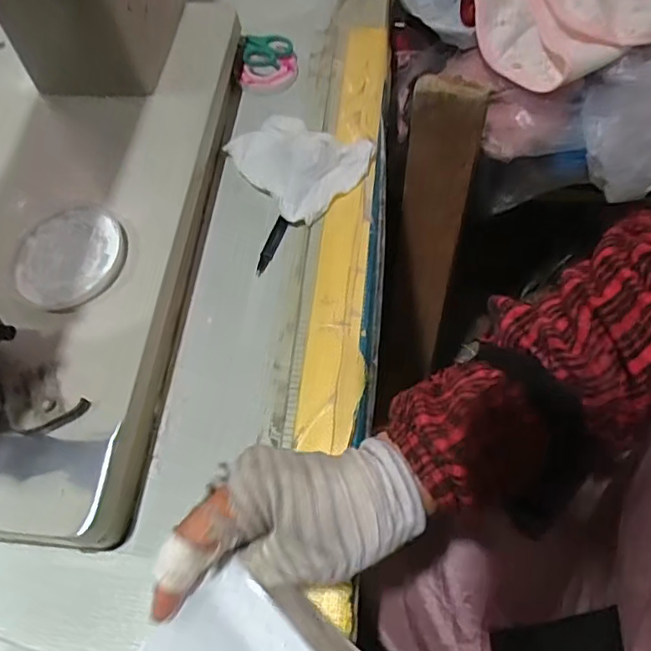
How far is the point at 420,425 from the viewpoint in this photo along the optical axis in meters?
0.289

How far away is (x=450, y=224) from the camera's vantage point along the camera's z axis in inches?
28.58

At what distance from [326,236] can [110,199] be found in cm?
17.7

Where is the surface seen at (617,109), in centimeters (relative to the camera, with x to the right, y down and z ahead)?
(30.7, -22.8, 58.9)

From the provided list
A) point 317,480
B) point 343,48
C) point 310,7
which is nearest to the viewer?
point 317,480

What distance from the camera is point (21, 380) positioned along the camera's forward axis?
1.219ft

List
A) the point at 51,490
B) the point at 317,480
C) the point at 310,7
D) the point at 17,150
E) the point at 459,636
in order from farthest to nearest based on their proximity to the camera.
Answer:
the point at 310,7
the point at 17,150
the point at 459,636
the point at 51,490
the point at 317,480

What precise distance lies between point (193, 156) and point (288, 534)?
1.052ft

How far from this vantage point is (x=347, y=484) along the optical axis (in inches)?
11.20

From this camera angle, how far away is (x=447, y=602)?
45.0cm

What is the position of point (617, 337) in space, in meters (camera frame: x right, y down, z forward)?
(0.150, 0.006, 0.288)

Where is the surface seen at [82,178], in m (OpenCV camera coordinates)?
(-0.198, -0.120, 0.456)

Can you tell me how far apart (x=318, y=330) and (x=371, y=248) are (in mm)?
88

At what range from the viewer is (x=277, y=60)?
0.569 metres

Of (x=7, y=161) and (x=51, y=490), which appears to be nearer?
(x=51, y=490)

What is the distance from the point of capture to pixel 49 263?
0.418 metres

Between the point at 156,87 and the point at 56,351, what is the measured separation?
256 millimetres

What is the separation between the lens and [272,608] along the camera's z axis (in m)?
0.263

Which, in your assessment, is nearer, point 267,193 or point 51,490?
point 51,490

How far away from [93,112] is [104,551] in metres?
0.368

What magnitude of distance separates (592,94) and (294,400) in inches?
18.68

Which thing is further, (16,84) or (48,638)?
(16,84)

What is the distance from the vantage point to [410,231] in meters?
0.763
